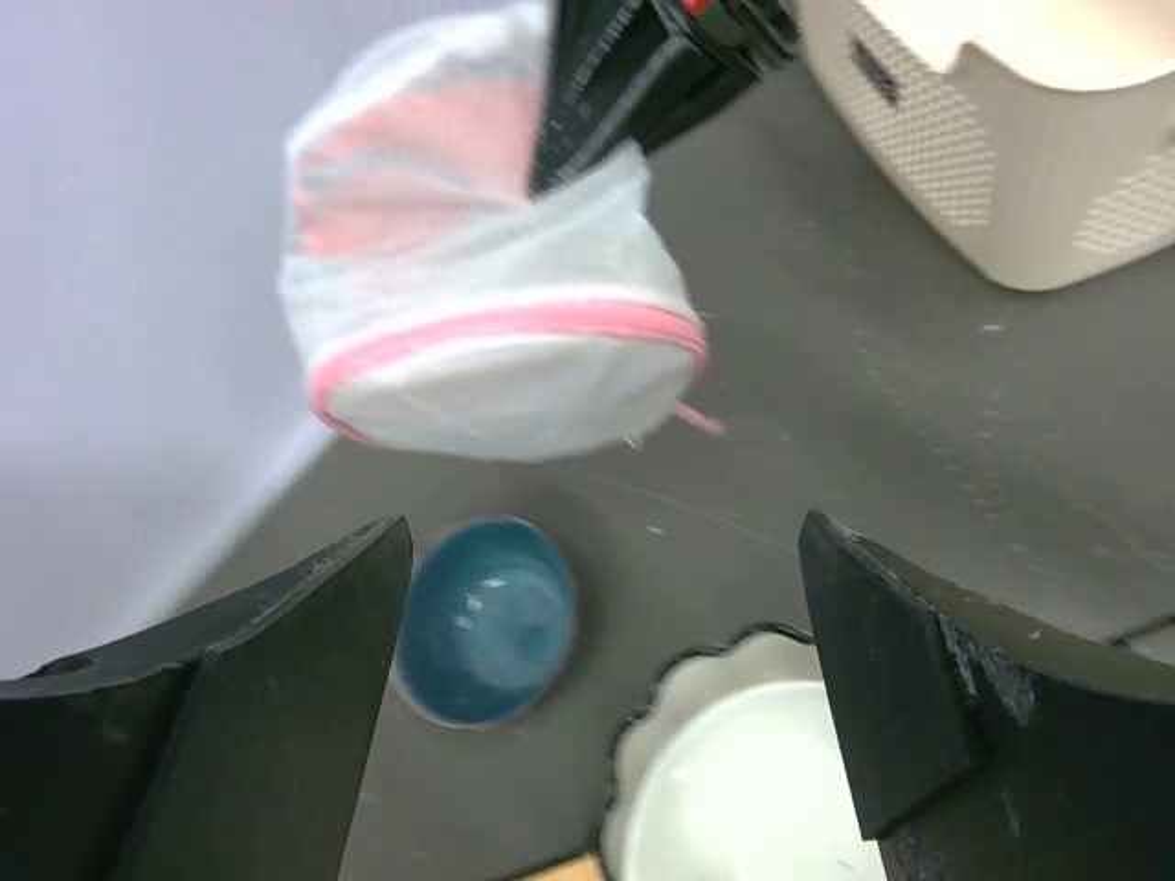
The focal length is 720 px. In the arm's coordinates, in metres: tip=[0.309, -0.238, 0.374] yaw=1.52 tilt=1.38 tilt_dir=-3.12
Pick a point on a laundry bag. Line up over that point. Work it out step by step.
Laundry bag: pixel (487, 314)
Going straight down, the gripper lands at: (746, 662)
Error right in the image ≈ -0.050 m
Error up in the image ≈ 0.091 m
Image right, in the arm's axes = (cos(yaw), sin(yaw)) = (cos(1.52), sin(1.52)) = (0.051, 0.999)
Image up, in the arm's axes = (-sin(yaw), cos(yaw)) = (-0.999, 0.051)
Move = error right × image right + error up × image up = -0.050 × (0.051, 0.999) + 0.091 × (-0.999, 0.051) = (-0.093, -0.045) m
Goal = tip + move = (0.309, -0.238) + (-0.093, -0.045) = (0.216, -0.283) m
Distance to move = √((-0.093)² + (-0.045)²) = 0.103 m
Lined up already (within 0.02 m)? 0.103 ≥ 0.02, so no
